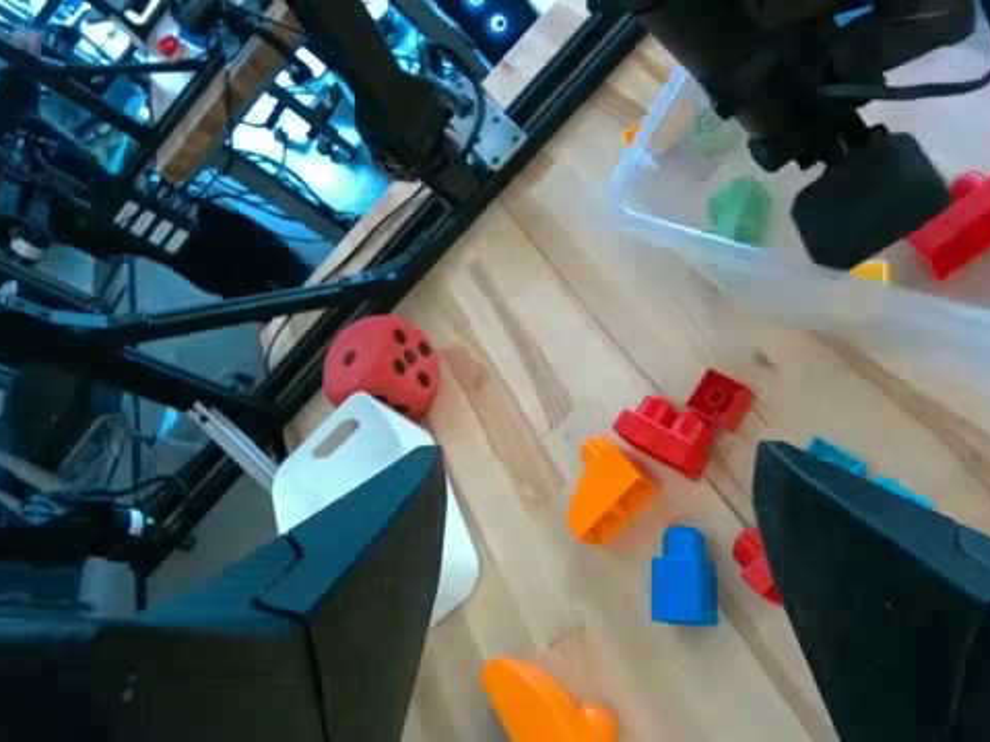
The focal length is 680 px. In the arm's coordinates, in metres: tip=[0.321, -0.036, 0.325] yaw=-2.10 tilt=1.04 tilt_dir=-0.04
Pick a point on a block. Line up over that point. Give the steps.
Block: at (683, 578)
Spot straight below the gripper: (978, 658)
Gap right in the picture ≈ -0.141 m
Gap up in the picture ≈ 0.052 m
Picture right, in the arm's axes = (cos(yaw), sin(yaw)) = (cos(-2.10), sin(-2.10)) = (-0.505, -0.863)
Picture up, in the arm's axes = (-sin(yaw), cos(yaw)) = (0.863, -0.505)
Move = gap right × picture right + gap up × picture up = -0.141 × (-0.505, -0.863) + 0.052 × (0.863, -0.505) = (0.116, 0.095) m
Target = tip + move = (0.321, -0.036) + (0.116, 0.095) = (0.437, 0.059) m
Distance to move = √(0.116² + 0.095²) = 0.150 m
Already lined up (within 0.02 m)? 0.150 ≥ 0.02, so no
